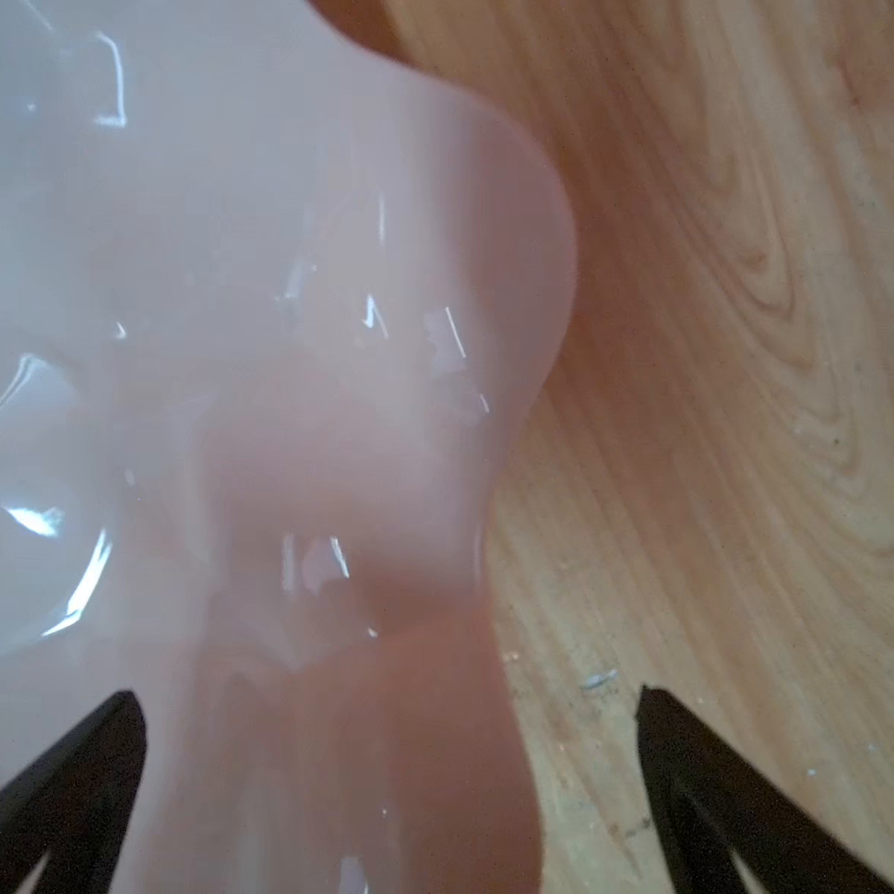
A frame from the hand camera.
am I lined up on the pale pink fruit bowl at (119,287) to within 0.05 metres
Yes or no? no
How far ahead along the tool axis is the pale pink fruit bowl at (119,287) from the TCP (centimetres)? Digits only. 7
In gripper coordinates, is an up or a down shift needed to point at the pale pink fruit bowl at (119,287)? up
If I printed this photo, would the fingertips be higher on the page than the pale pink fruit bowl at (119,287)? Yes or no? no
